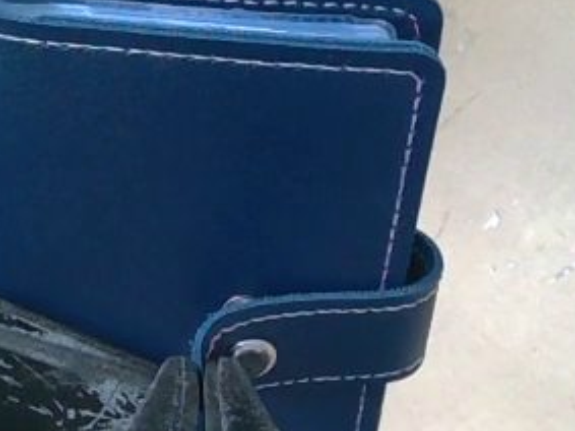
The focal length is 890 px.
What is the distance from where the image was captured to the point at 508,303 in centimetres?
39.5

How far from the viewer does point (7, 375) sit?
159 millimetres

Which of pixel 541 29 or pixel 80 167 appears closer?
pixel 80 167

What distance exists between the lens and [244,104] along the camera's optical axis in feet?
0.43

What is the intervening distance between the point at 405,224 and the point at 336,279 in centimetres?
1.5

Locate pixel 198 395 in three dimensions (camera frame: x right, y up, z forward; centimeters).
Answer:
(-1.3, -2.6, 12.5)

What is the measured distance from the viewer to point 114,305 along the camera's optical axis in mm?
155

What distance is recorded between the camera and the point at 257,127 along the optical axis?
13.2 cm

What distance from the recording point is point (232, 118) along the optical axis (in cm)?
13.2

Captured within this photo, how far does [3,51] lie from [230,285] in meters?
0.05

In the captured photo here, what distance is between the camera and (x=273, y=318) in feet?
0.48

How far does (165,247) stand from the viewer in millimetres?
146

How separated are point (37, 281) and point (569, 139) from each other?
29.8 cm

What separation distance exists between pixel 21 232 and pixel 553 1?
13.11 inches

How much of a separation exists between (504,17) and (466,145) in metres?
0.06

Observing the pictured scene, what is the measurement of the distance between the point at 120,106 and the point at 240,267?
3.4cm

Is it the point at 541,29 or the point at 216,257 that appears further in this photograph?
the point at 541,29

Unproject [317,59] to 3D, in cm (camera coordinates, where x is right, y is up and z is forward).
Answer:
(0.4, 2.1, 12.5)

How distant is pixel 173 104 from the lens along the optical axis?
0.430 feet

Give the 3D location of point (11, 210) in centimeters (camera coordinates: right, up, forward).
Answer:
(-4.7, 0.1, 14.6)
